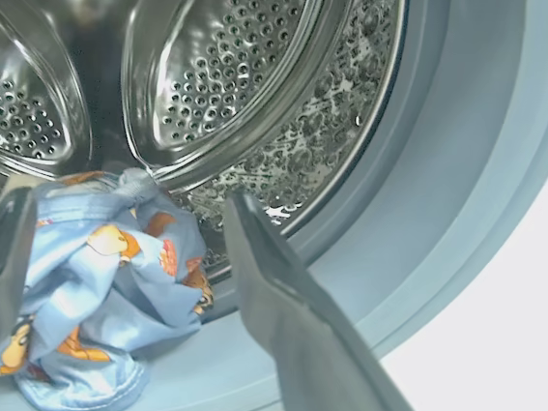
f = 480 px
the clothes at (x=100, y=298) camera distance = 197 millimeters
the surface at (x=136, y=225) distance from lens = 204 millimeters
the surface at (x=406, y=278) compared to the surface at (x=499, y=82), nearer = the surface at (x=499, y=82)
